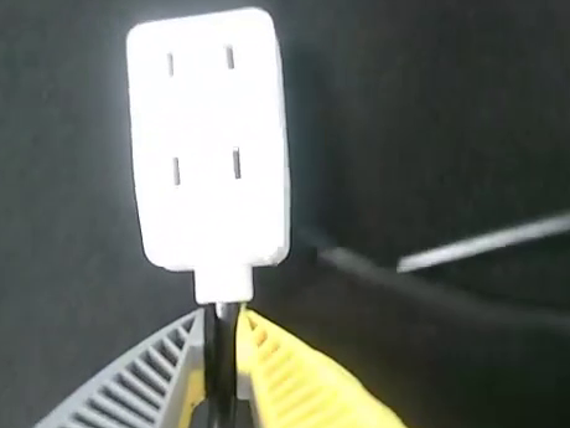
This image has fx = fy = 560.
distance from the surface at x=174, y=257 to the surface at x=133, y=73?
1.4 inches
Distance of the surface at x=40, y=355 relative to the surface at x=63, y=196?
1.5 inches
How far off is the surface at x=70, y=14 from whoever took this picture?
5.1 inches
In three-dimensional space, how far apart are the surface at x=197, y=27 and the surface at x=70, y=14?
1.6 inches
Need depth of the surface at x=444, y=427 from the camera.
5.2 inches
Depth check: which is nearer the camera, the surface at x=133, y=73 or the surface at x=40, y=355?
the surface at x=133, y=73
